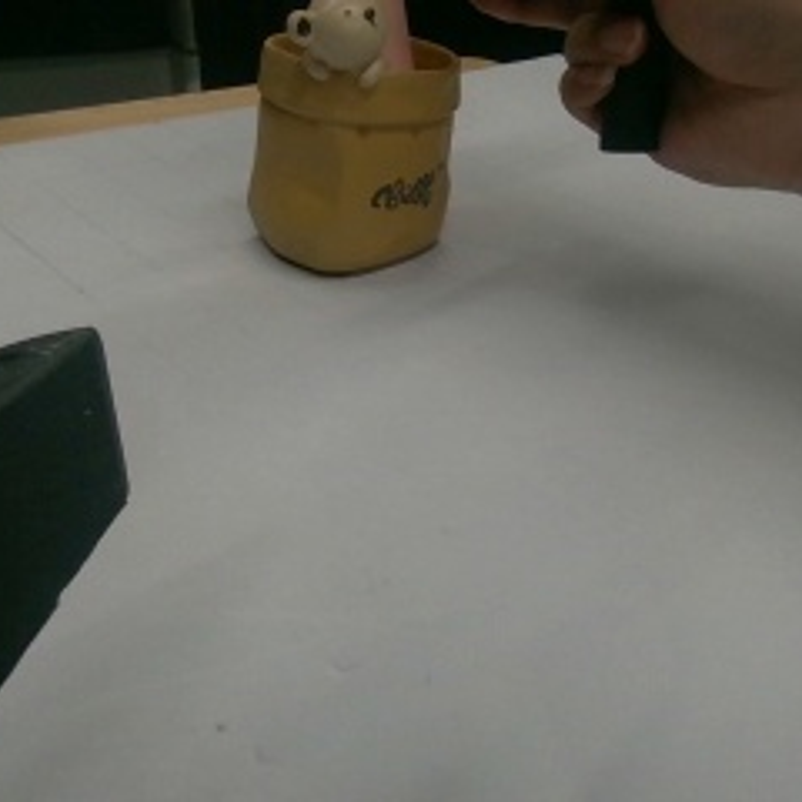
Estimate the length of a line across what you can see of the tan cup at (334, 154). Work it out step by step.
True size ≈ 7.5 cm
Opposite edges: (259, 148), (448, 164)
Size in the image = √((448 − 259)² + (164 − 148)²) = 190 px
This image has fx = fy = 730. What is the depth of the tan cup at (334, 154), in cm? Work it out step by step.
Distance from the camera = focal length × true size / size in the image = 730 × 7.5 / 190 = 28.8 cm
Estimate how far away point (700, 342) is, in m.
0.288
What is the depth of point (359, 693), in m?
0.153
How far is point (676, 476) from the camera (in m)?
0.221
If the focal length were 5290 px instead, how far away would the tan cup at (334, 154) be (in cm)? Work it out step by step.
Distance from the camera = focal length × true size / size in the image = 5290 × 7.5 / 190 = 208.8 cm
